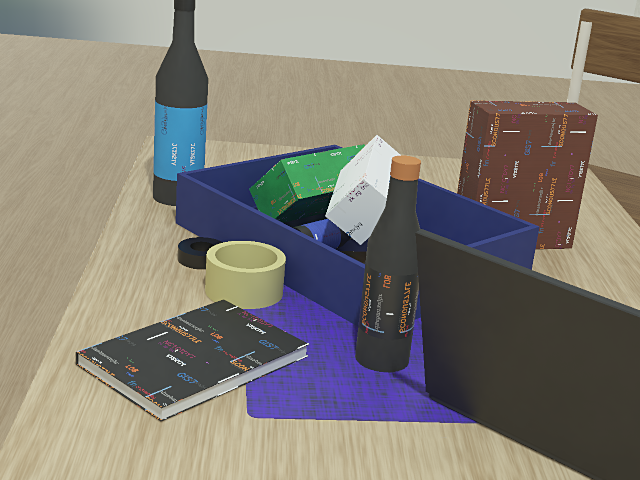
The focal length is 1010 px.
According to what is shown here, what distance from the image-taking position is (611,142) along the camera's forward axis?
460.5cm

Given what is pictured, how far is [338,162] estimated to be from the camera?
4.751 ft

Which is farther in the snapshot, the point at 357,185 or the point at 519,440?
the point at 357,185

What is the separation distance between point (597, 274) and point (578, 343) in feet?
1.84

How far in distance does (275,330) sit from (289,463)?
22.8 centimetres

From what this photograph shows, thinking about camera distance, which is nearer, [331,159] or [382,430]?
[382,430]

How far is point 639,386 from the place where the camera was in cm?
84.2

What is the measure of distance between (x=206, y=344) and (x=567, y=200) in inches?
24.47

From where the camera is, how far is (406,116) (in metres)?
4.72

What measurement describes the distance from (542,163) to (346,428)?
589 mm

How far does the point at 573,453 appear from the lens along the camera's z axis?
94.0 centimetres

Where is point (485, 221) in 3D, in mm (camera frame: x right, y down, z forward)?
(228, -25, 1392)

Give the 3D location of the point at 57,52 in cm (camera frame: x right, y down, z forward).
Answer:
(-138.0, -98.6, 532.4)

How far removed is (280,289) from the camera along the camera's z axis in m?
1.23

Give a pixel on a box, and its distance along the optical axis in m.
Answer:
(301,184), 1.392 m

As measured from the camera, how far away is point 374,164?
1.29 m

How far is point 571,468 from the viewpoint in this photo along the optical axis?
0.95 m

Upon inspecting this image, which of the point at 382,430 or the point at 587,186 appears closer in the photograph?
the point at 382,430
